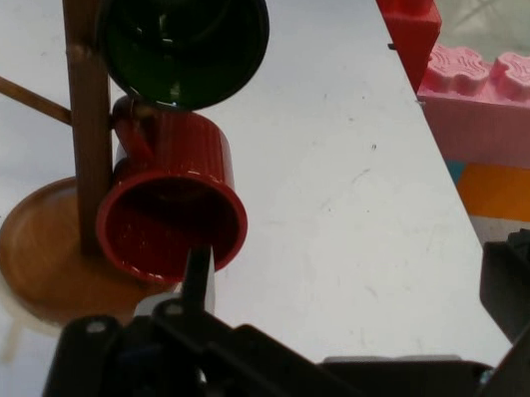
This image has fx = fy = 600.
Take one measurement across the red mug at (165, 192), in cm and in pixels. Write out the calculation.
Actual size ≈ 8.1 cm
Opposite edges: (114, 185), (241, 204)
Size in the image = sqrt((241 - 114)^2 + (204 - 185)^2) = 128 px
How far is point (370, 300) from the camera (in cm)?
47.9
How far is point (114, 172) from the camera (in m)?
0.419
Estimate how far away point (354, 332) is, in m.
0.455
